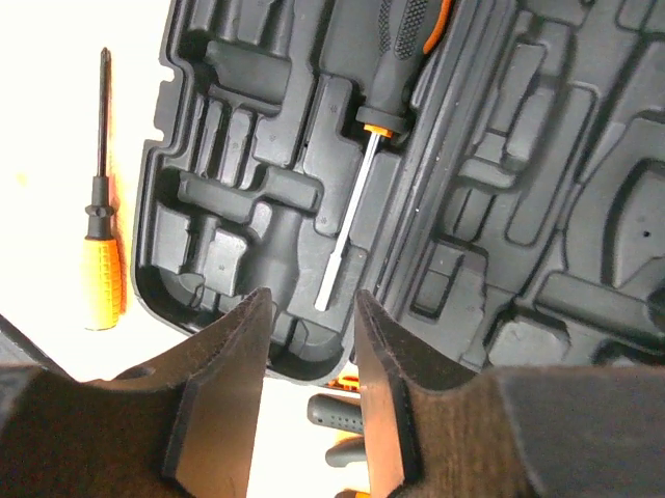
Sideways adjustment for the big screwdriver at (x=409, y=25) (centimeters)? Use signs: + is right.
+4.3

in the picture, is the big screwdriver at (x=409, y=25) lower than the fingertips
no

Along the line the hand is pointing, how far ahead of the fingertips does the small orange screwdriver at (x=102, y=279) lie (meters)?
0.078

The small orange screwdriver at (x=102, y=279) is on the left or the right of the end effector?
left

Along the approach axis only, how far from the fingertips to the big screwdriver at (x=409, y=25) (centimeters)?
11.3

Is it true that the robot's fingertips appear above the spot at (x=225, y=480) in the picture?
yes

